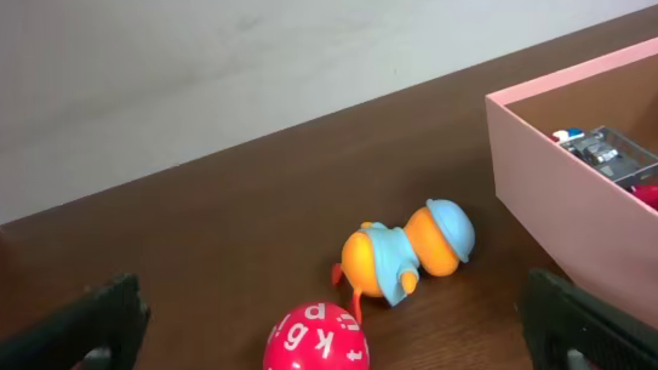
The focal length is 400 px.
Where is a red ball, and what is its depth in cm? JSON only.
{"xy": [316, 341], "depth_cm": 21.2}
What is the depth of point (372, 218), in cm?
37.8
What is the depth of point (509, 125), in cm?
28.5
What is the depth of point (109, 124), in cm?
59.6
